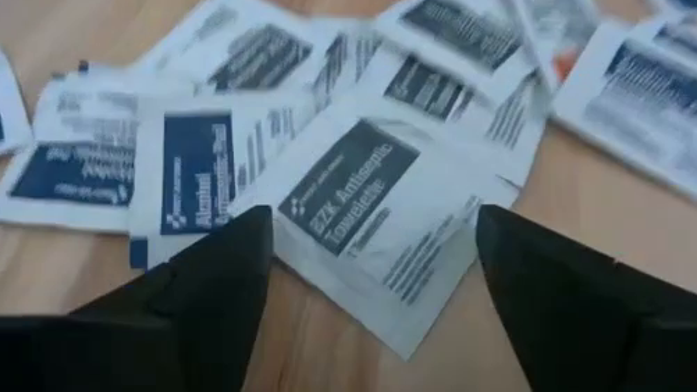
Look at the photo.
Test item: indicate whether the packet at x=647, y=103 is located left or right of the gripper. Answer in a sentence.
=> To line up with the packet at x=647, y=103, the gripper must shift right.
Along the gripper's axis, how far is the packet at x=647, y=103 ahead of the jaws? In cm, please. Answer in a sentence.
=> Looking down the gripper's axis, the fingertips are behind the packet at x=647, y=103 by 3.5 centimetres.
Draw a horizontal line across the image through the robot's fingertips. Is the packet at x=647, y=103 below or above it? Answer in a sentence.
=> In the image, the packet at x=647, y=103 is above the robot's fingertips.
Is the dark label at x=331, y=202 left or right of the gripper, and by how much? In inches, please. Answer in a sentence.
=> The TCP must translate sideways to align with the dark label at x=331, y=202, by 0.5 inches to the left.
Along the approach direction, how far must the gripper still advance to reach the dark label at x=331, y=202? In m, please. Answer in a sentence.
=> Along where the gripper points, the separation between its tips and the dark label at x=331, y=202 is 0.010 metres.
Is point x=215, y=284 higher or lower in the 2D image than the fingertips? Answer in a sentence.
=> Point x=215, y=284 is lower in the 2D image.
